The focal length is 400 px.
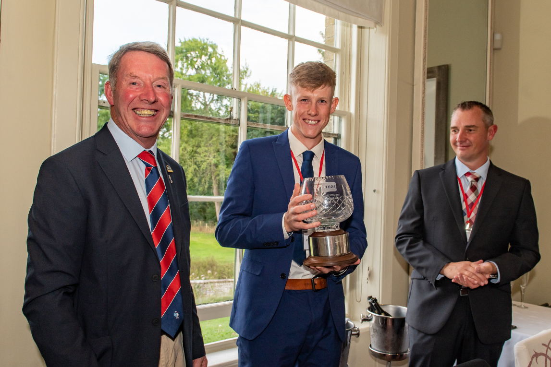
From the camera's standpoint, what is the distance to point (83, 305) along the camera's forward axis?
1097 millimetres

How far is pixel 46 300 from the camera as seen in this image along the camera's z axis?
3.30 feet

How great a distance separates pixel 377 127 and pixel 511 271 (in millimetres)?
1234

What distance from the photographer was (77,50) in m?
1.57

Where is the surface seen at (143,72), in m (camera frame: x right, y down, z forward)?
(-0.41, -0.34, 1.24)

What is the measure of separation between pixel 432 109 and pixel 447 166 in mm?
893

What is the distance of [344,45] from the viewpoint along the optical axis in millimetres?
2918

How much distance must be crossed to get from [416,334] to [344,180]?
4.14ft

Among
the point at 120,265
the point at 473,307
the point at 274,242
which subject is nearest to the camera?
the point at 120,265

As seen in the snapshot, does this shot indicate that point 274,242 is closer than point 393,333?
Yes

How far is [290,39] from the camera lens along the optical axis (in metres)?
2.58

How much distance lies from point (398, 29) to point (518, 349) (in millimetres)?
2258

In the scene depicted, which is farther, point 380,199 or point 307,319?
point 380,199

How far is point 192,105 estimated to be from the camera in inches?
83.4

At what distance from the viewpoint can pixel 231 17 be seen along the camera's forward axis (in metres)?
2.28

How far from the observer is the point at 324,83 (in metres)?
1.63

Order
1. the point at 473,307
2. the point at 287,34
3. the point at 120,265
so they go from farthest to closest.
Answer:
1. the point at 287,34
2. the point at 473,307
3. the point at 120,265

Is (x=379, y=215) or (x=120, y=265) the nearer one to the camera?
(x=120, y=265)

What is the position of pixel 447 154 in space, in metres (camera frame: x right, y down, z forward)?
(1.40, -0.23, 3.26)

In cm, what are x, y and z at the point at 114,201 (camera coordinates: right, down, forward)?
(-46, 5, 114)

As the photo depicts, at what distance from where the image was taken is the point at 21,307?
4.81ft

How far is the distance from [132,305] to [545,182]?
12.7ft

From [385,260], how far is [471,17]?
245 cm
